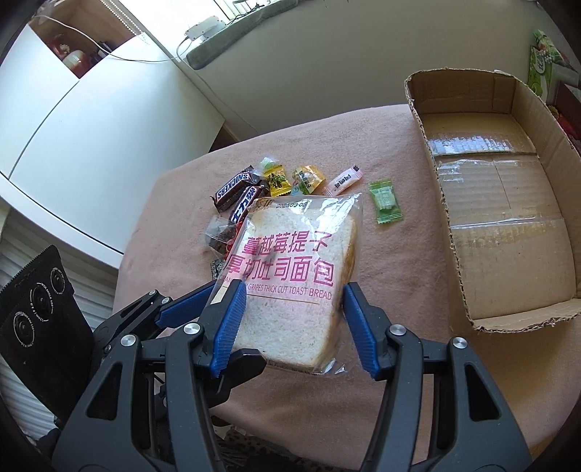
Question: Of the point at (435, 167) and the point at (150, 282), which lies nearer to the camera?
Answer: the point at (435, 167)

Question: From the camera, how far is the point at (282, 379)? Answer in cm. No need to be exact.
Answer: around 17 centimeters

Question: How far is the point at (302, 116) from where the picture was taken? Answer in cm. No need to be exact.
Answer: around 73 centimeters

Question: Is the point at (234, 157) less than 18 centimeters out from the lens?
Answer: nope

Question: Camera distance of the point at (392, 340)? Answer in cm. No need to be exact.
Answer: around 7 centimeters

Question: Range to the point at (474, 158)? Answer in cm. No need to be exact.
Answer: around 17 centimeters

